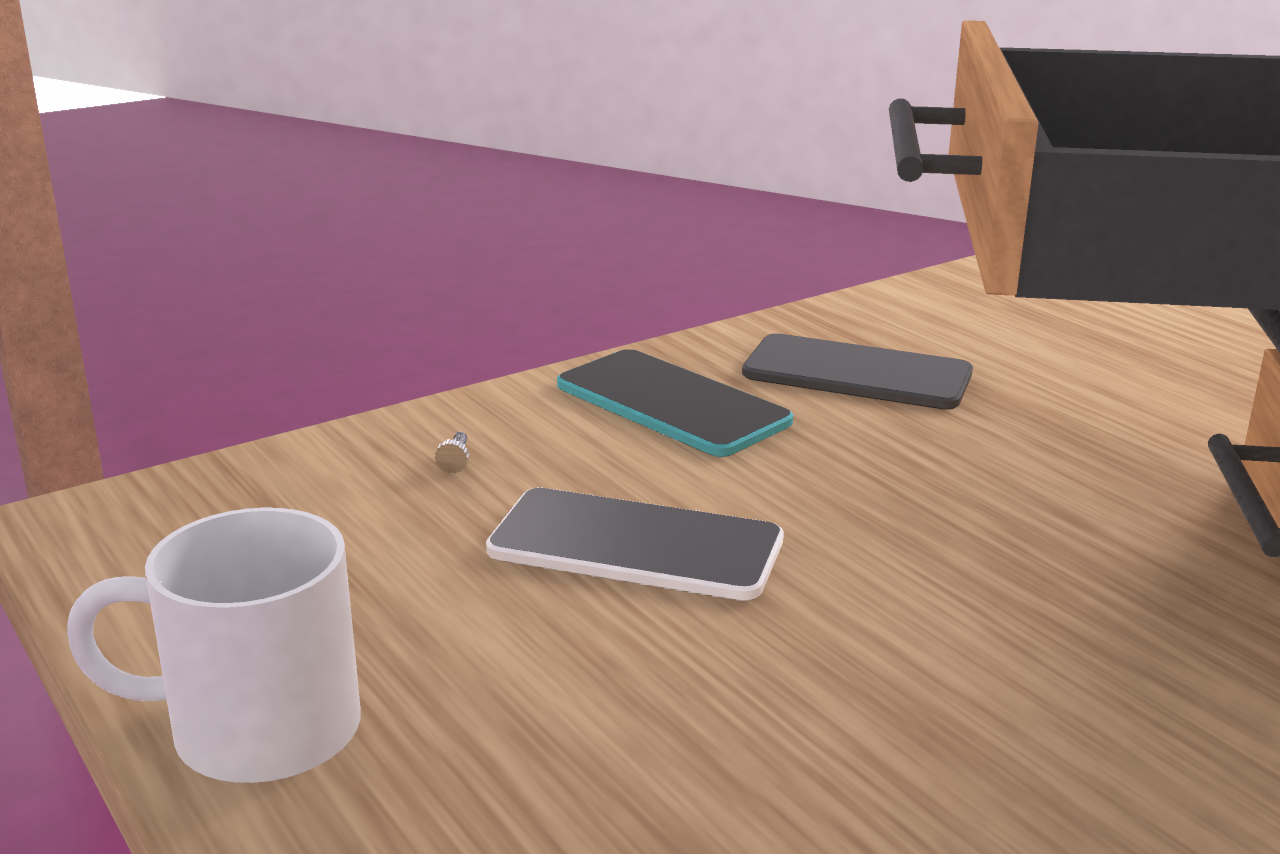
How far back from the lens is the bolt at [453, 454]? 80.8 centimeters.
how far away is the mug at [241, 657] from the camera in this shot 54.6 centimeters.
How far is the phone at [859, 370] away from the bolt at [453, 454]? 28.1 centimeters.
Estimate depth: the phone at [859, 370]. 92.9 centimeters.
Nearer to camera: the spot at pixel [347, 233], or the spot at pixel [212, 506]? The spot at pixel [212, 506].
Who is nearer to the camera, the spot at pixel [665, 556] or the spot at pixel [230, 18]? The spot at pixel [665, 556].
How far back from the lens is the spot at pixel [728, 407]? 87.6 centimeters.
